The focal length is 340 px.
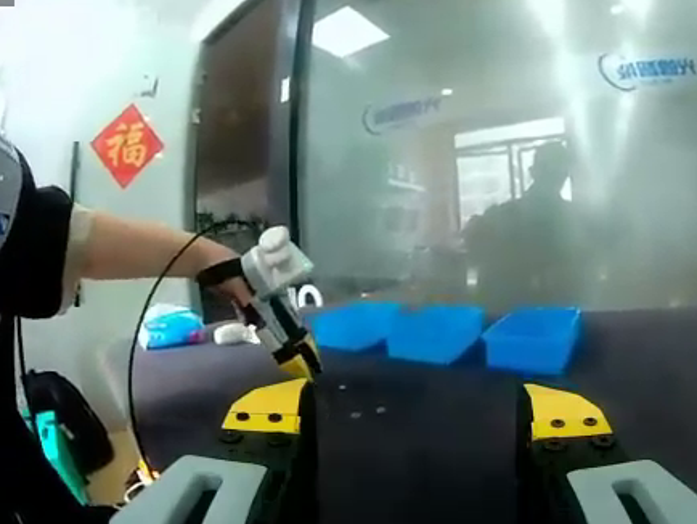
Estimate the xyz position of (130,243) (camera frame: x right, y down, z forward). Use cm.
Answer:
(-25.7, -1.3, 33.8)

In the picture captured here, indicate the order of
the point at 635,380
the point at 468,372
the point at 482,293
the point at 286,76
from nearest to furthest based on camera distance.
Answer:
the point at 635,380 < the point at 468,372 < the point at 482,293 < the point at 286,76

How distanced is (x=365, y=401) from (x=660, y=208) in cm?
65.4

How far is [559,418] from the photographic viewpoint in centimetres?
7.3

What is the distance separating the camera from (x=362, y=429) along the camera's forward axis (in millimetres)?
312

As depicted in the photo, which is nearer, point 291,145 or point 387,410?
point 387,410

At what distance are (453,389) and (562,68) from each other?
69.2 cm

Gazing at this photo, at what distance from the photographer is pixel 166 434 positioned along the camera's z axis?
29.0cm

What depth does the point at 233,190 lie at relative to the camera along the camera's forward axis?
1515 mm

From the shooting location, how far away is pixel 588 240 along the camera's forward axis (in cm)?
57.0

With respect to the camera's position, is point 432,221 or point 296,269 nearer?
point 296,269

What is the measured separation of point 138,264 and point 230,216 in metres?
1.271

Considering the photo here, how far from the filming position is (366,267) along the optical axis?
3.142 ft

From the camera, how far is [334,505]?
20.2 cm

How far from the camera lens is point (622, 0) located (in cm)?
40.5

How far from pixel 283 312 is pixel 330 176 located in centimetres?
64.9

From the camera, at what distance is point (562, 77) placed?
1.803ft

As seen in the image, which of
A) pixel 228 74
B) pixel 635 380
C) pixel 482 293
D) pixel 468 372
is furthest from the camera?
pixel 228 74

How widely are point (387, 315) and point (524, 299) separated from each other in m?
0.316

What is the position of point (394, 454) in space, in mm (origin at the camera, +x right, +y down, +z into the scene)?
(31, 169, 263)

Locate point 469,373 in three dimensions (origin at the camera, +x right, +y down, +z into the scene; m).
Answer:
(0.154, 0.153, 0.416)

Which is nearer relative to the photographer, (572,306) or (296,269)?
(296,269)

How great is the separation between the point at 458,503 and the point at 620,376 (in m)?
0.265
